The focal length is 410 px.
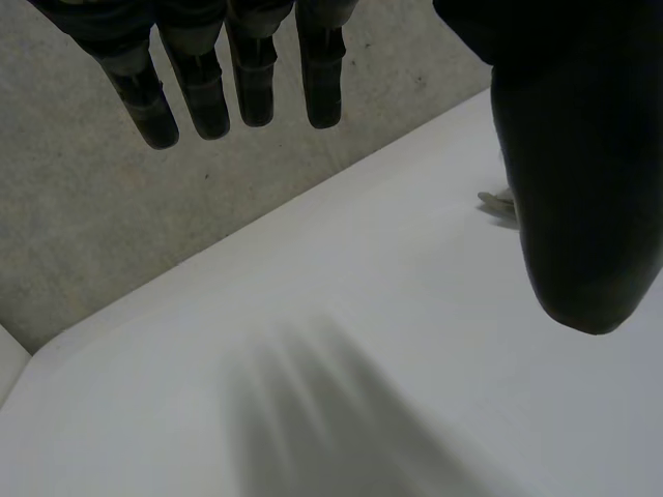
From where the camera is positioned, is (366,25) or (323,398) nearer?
(323,398)

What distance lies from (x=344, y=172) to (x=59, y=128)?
16.81 inches

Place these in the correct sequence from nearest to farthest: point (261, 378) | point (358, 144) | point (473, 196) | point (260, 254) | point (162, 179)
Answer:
point (261, 378) < point (473, 196) < point (260, 254) < point (162, 179) < point (358, 144)

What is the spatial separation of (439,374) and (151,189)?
1.778 ft

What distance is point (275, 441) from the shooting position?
236 mm

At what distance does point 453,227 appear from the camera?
36.6 centimetres

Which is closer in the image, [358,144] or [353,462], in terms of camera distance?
[353,462]

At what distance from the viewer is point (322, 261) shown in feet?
1.389

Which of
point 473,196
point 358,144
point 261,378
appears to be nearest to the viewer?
point 261,378

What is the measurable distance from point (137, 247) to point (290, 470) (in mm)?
520

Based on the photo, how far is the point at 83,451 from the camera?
31.1 cm

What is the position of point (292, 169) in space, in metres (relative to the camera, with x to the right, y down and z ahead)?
(-0.068, -0.141, 0.696)

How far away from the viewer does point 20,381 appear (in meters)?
0.517

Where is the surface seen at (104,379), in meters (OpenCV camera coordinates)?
(-0.227, 0.127, 0.401)

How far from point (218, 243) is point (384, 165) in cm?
29.6

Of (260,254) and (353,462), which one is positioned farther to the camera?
(260,254)

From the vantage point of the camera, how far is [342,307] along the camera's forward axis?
1.091 ft

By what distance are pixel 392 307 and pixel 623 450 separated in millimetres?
165

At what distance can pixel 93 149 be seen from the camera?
0.578 meters

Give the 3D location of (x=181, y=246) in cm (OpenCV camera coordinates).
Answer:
(-24.4, -0.8, 65.7)

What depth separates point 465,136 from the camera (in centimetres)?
59.0

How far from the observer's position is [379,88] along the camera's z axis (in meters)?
0.720

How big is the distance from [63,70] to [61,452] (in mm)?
483
